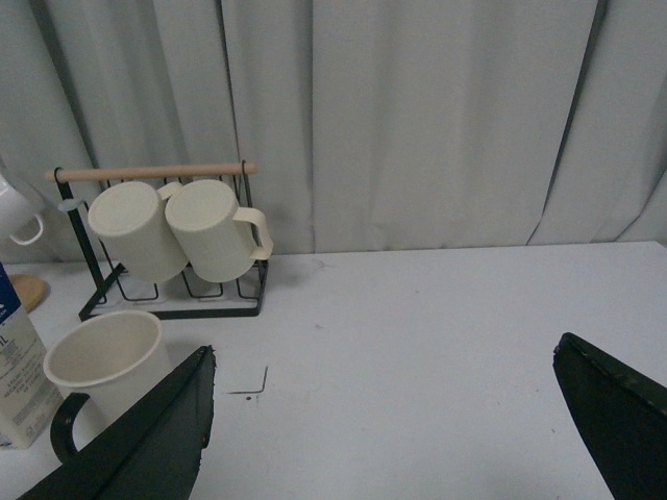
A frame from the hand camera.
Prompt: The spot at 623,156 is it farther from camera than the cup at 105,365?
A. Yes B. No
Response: A

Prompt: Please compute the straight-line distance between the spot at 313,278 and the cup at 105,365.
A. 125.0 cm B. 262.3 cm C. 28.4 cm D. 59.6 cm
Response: C

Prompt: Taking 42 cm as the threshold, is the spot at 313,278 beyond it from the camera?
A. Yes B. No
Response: A

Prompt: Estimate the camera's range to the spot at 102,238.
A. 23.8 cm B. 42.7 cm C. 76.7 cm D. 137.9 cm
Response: B

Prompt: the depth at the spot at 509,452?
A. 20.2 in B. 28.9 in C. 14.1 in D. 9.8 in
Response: C

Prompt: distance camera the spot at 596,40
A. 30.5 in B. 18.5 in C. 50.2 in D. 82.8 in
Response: B

